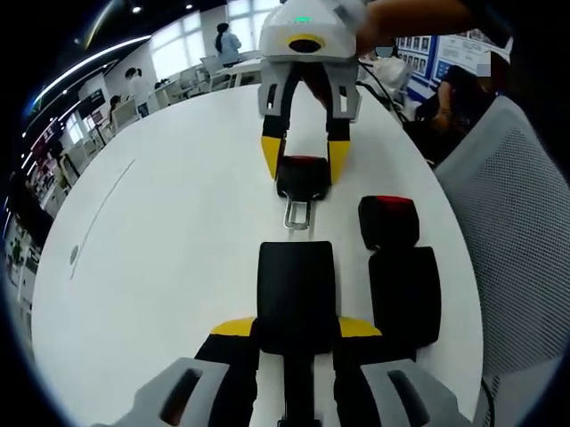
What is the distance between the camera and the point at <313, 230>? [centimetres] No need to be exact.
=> The depth is 17 cm.
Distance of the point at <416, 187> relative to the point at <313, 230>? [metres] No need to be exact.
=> Roughly 0.15 m.
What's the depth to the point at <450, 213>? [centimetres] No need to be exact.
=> It's roughly 18 cm from the lens.
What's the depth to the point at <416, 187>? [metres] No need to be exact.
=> It's roughly 0.20 m from the lens.
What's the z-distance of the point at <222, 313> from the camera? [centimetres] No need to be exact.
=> Maybe 13 cm.
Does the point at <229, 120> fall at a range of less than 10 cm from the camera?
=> No
